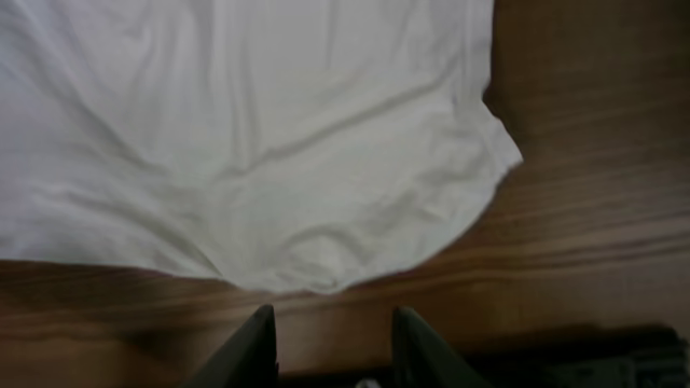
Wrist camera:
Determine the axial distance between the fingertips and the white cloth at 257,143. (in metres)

0.239 metres

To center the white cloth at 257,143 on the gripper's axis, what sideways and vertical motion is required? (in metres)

0.079 metres to the left; 0.022 metres down

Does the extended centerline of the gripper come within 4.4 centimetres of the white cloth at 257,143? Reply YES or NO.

NO

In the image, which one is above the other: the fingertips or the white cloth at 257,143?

the white cloth at 257,143

